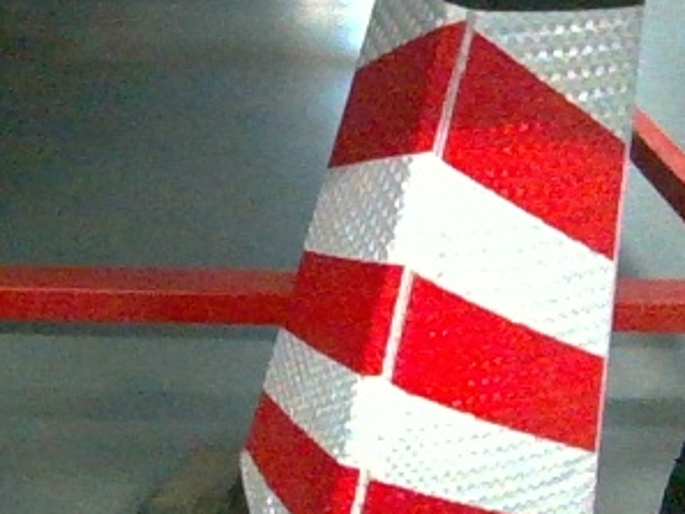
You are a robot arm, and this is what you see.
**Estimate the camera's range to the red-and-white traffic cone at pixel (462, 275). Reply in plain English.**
The red-and-white traffic cone at pixel (462, 275) is at a depth of 50.9 centimeters.

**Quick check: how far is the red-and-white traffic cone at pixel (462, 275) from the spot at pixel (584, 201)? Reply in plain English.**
distance from the red-and-white traffic cone at pixel (462, 275) to the spot at pixel (584, 201) is roughly 7.5 centimeters

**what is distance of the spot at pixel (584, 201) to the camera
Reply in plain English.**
The camera is separated from the spot at pixel (584, 201) by 51.4 centimeters.

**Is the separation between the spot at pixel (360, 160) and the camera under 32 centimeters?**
no

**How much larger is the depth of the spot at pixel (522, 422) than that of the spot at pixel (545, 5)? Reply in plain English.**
From the viewpoint, the spot at pixel (522, 422) is farther than the spot at pixel (545, 5) by approximately 10.6 centimeters.

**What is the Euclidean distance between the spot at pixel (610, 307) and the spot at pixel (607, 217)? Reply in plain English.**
From the spot at pixel (610, 307) to the spot at pixel (607, 217) it is 5.9 centimeters.

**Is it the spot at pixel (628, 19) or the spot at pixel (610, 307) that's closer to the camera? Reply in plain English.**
When the spot at pixel (628, 19) and the spot at pixel (610, 307) are compared by distance to the camera, the closer is the spot at pixel (628, 19).

